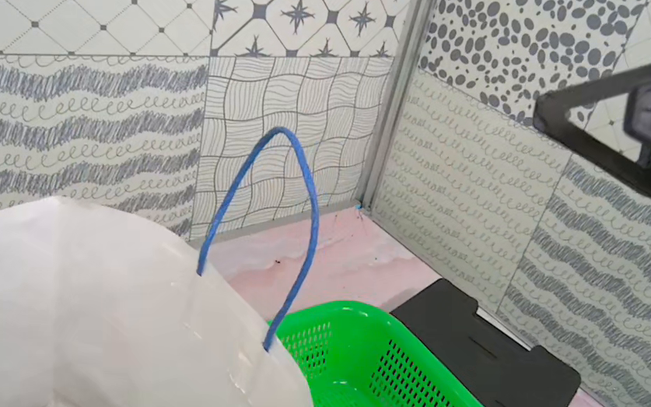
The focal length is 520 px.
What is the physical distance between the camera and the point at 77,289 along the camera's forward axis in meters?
0.38

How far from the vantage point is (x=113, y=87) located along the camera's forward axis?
0.64 m

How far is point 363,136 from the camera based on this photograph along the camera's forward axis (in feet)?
3.31

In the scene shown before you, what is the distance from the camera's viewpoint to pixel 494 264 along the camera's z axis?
2.979 feet

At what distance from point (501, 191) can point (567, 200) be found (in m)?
0.11

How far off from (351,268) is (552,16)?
18.23 inches

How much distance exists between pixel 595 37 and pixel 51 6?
676mm

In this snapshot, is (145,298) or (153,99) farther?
(153,99)

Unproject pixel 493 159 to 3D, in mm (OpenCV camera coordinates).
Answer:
(282, -66, 877)

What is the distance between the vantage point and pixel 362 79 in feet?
3.06

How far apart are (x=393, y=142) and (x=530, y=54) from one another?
0.31 m

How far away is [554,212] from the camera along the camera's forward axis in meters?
0.81

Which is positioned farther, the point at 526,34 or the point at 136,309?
the point at 526,34

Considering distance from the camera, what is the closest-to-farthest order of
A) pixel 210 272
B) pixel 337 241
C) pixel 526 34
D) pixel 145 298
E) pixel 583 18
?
1. pixel 210 272
2. pixel 145 298
3. pixel 583 18
4. pixel 526 34
5. pixel 337 241

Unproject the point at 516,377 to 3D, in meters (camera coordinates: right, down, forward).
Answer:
(0.237, 0.202, 0.624)

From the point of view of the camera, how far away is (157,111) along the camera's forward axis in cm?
69.5

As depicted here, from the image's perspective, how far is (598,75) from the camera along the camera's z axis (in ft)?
2.41

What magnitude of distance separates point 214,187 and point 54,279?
0.44m

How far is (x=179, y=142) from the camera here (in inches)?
29.09

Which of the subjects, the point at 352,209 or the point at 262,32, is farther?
the point at 352,209

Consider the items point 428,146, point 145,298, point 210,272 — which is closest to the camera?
point 210,272

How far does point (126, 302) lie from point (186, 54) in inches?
15.74

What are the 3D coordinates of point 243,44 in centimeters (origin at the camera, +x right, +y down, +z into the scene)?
(-11.0, -19.9, 73.7)
